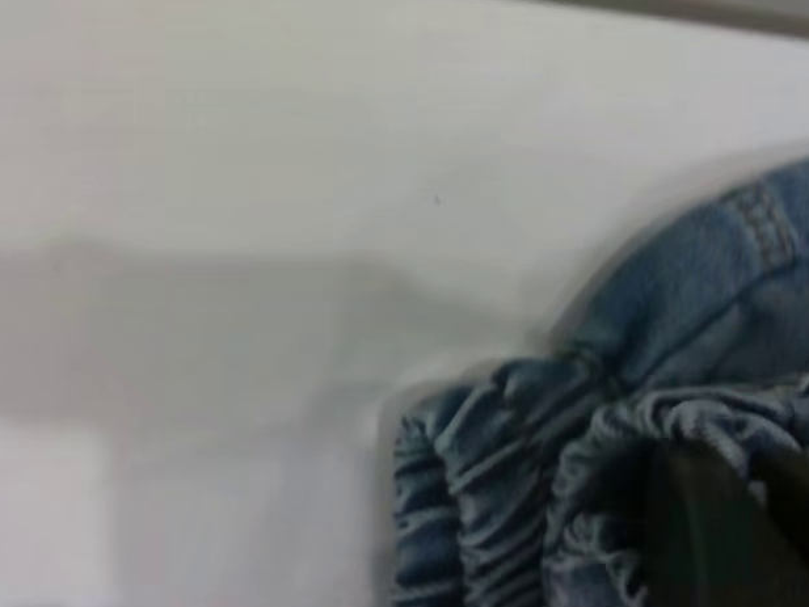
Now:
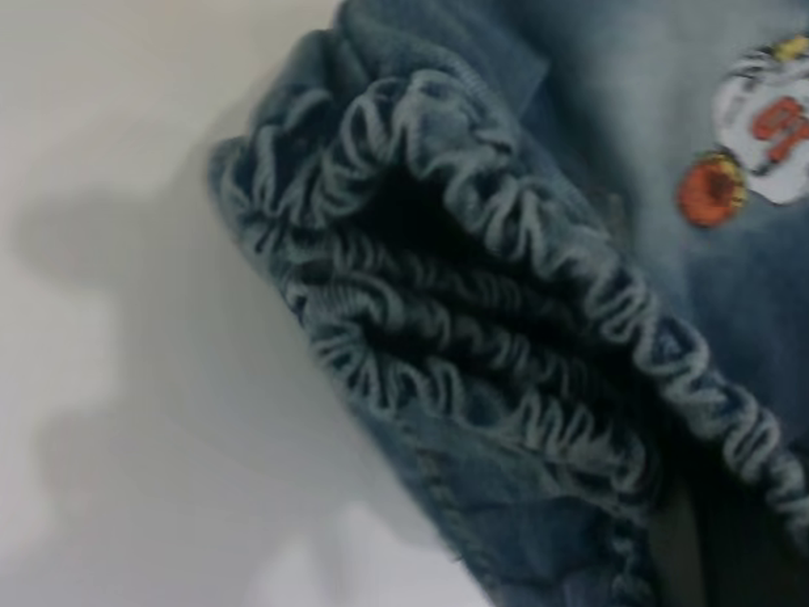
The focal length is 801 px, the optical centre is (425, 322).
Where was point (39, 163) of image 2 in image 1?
[470, 252]
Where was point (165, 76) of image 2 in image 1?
[656, 199]
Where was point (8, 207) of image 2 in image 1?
[409, 298]
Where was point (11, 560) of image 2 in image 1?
out of view
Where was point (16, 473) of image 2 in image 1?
out of view
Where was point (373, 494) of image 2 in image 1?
out of view
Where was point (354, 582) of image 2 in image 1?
out of view
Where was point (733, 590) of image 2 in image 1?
on the gripper
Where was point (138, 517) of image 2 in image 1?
out of view
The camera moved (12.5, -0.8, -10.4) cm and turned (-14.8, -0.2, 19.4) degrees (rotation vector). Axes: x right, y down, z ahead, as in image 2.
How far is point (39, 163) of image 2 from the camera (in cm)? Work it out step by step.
Same point in image 1: (470, 252)
Lens distortion: small
Without the rotation = (470, 252) rotated by (14.8, 0.2, -19.4) degrees = (412, 25)
Shift in x = 412 − 39 = 373 px
Pixels from centre = 412 − 425 = -13 px
Depth = (focal length × move right − pixels from centre × move ahead) / shift = (801 × 12.5 − (-13) × (-10.4)) / 373 = (10012.5 − 135.2) / 373 = 9877.3 / 373 = 26.5 cm
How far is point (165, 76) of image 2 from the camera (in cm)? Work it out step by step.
Same point in image 1: (656, 199)
Lens distortion: small
Without the rotation = (656, 199) rotated by (14.8, 0.2, -19.4) degrees = (584, -103)
Shift in x = 584 − 165 = 419 px
Pixels from centre = 584 − 425 = 159 px
Depth = (focal length × move right − pixels from centre × move ahead) / shift = (801 × 12.5 − 159 × (-10.4)) / 419 = (10012.5 − (-1653.6)) / 419 = 11666.1 / 419 = 27.8 cm
